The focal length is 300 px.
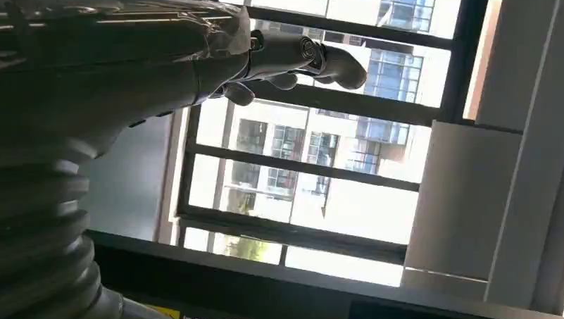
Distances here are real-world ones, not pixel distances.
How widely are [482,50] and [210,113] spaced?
1789mm

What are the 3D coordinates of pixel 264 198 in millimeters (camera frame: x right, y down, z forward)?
(-120, 274, 2104)

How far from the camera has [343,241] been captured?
6.528ft

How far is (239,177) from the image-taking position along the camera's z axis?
2131 mm

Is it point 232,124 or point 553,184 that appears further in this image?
point 232,124

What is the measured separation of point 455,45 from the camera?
185.4cm

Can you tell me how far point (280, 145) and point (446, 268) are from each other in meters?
1.27

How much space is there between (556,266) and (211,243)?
2032 mm

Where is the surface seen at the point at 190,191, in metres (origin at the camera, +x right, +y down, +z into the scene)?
(-0.650, 0.232, 2.184)

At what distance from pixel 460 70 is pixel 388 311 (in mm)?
1978

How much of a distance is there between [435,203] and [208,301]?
1.70 meters

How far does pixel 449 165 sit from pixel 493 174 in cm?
25.2

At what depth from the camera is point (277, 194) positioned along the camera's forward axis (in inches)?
82.22

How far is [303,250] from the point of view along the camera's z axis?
201.3cm

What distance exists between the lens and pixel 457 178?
1706mm

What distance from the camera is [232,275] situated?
1.074 feet

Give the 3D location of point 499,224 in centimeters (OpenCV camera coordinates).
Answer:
(124.7, 37.6, 166.5)

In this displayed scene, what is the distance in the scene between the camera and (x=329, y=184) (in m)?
2.03

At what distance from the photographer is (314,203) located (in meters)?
2.05
